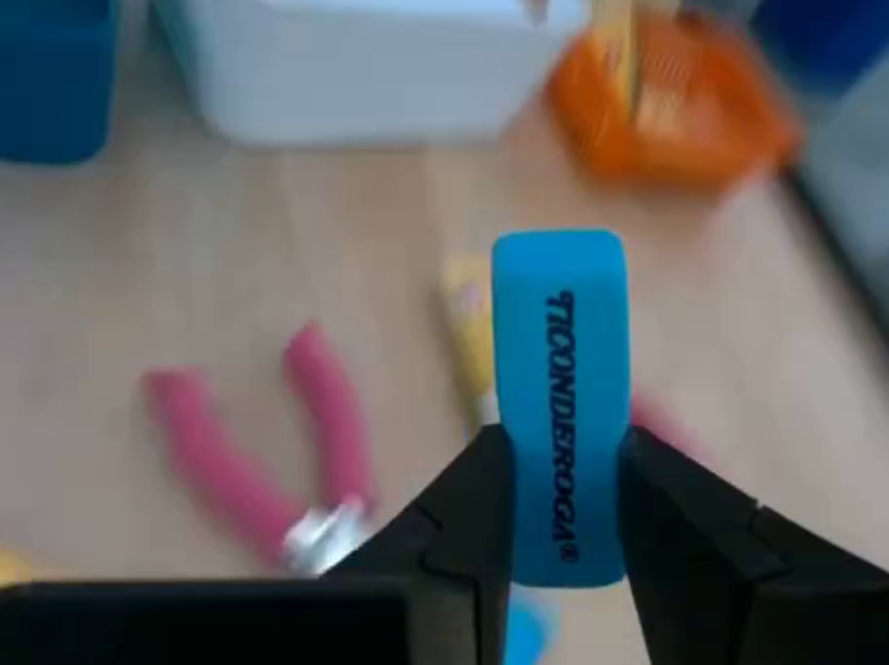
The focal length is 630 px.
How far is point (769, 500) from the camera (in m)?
0.318
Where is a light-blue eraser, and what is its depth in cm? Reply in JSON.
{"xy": [561, 273], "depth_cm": 9.1}
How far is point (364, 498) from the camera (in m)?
0.219
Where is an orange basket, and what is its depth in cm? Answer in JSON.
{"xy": [724, 70], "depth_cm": 45.6}
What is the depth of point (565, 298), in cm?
9.1
